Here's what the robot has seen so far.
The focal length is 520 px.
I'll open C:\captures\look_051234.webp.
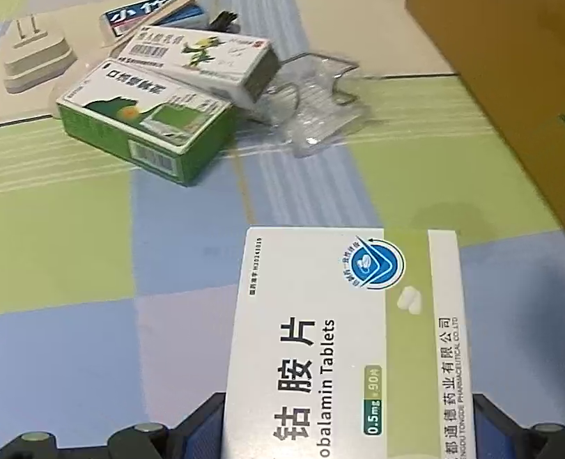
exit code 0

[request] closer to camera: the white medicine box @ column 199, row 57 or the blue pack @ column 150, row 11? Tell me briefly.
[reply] That's the white medicine box.
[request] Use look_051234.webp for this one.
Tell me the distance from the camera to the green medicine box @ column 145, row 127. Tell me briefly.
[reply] 30.8 cm or so.
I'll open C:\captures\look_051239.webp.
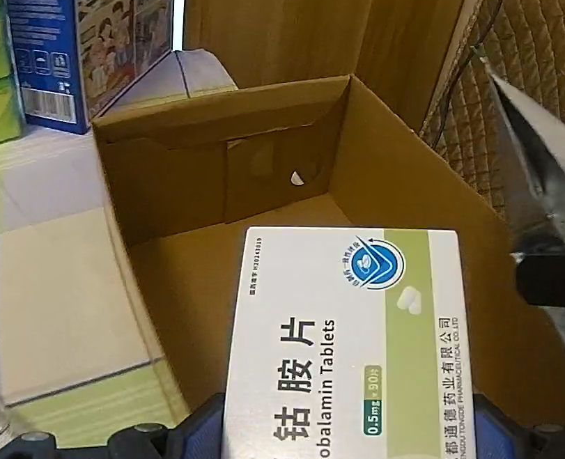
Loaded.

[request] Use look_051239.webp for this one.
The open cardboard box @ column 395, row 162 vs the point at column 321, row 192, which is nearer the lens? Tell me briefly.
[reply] The open cardboard box @ column 395, row 162 is closer.
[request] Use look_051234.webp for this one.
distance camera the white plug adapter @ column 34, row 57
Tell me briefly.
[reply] It's about 36.9 cm away.
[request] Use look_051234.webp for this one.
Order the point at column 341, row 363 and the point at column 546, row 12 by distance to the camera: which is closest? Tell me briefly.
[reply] Closer: the point at column 341, row 363
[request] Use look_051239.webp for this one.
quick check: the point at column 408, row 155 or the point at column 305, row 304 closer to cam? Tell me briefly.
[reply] That's the point at column 305, row 304.
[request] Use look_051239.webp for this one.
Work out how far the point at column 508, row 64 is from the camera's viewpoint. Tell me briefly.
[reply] That's 71.2 cm.
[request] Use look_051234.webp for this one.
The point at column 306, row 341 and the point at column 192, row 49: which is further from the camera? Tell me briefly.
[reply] The point at column 192, row 49 lies farther out.
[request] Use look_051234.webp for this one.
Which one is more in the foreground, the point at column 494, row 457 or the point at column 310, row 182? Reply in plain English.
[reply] The point at column 494, row 457, by the look of it.
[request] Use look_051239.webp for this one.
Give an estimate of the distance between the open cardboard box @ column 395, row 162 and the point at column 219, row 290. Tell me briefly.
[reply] About 16.8 cm.
